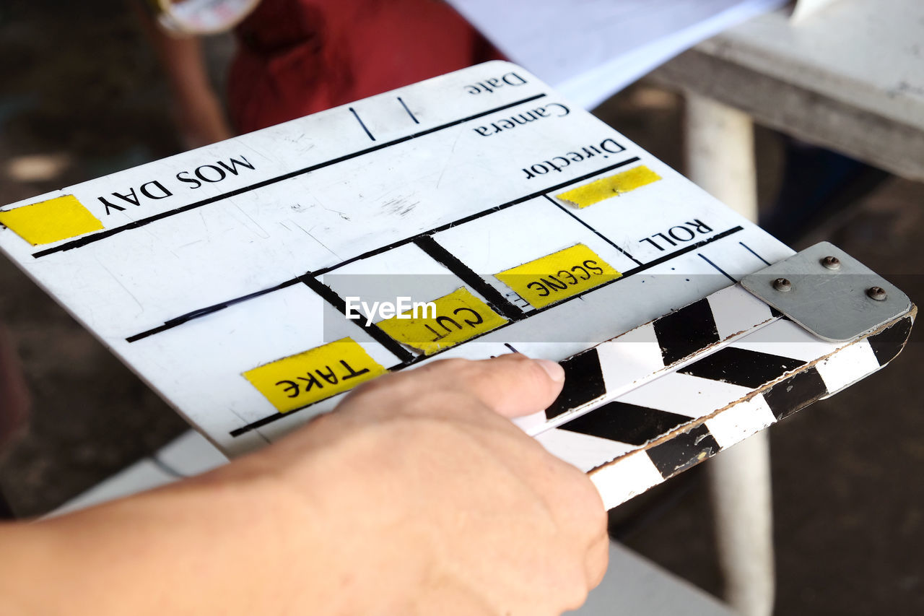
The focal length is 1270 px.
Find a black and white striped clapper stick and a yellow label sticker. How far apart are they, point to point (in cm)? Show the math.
Black and white striped clapper stick: pixel (696, 388), depth ≈ 51.6 cm
Yellow label sticker: pixel (314, 375), depth ≈ 51.0 cm
Gap across the image ≈ 15.5 cm
Depth gap = 51.6 − 51.0 = 0.6 cm
Distance = √(gap across the image² + depth gap²) = √(15.5² + 0.6²) = 15.5 cm
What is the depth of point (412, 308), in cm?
54.0
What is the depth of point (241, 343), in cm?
51.8
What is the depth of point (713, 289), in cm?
55.7
